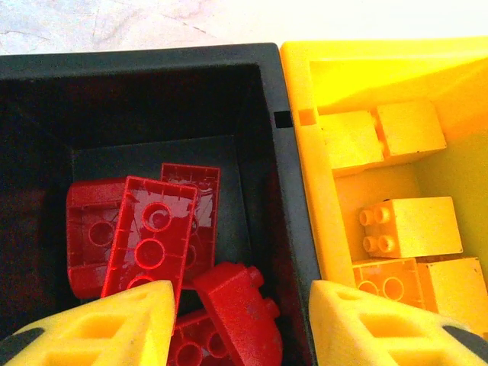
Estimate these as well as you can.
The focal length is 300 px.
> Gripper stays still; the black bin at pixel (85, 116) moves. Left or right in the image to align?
right
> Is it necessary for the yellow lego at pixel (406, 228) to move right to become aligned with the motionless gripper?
nope
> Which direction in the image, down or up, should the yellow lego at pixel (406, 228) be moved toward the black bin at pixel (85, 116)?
up
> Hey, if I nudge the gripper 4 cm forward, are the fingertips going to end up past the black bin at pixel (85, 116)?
nope
